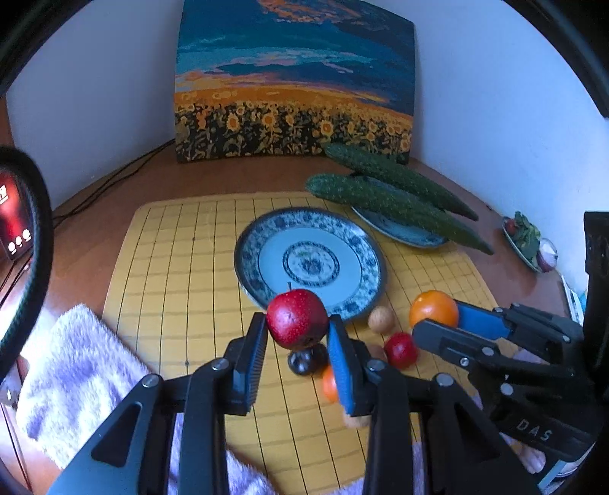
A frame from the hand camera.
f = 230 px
(1) Is it the tan round fruit at (381,320) or the dark plum at (305,360) that's closer to the camera?
Solution: dark plum
(2) Is it the empty blue-and-white plate at (358,243) or the sunflower painting at (293,95) that's closer to the camera?
Solution: empty blue-and-white plate
(3) Is it the small red fruit at (400,350) or the yellow grid mat at (171,274) that's closer to the camera?
Solution: small red fruit
